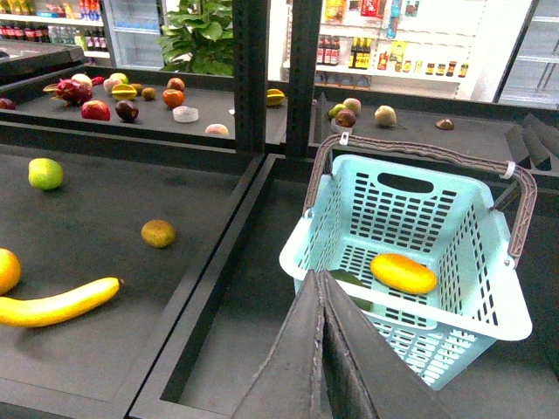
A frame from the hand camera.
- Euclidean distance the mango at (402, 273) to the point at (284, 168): 46.5 centimeters
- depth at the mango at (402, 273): 64.4 centimeters
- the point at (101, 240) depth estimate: 73.9 centimeters
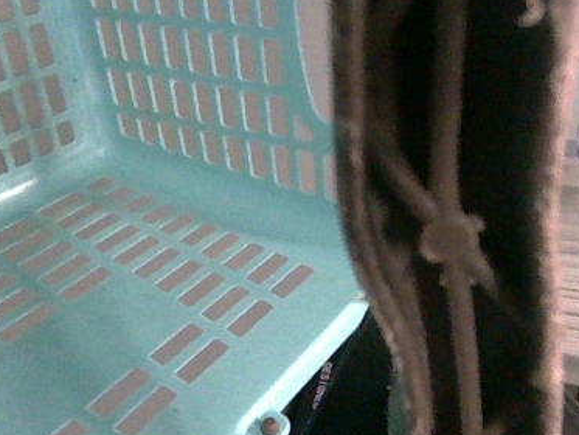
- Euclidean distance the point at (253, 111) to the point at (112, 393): 14.2 centimeters
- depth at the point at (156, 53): 32.4 centimeters
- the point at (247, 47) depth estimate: 29.2 centimeters
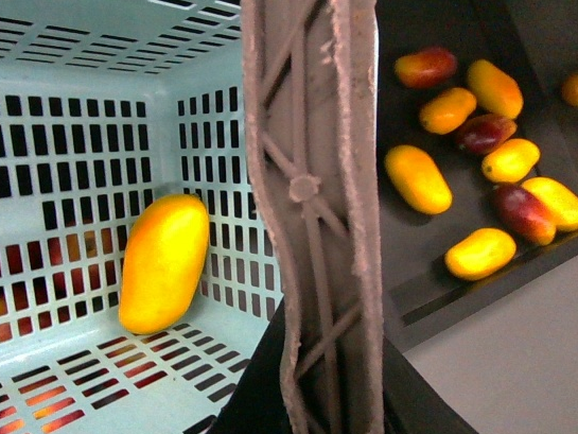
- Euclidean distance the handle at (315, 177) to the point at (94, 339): 31.1 centimeters
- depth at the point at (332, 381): 6.7 centimeters
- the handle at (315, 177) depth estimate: 7.0 centimeters
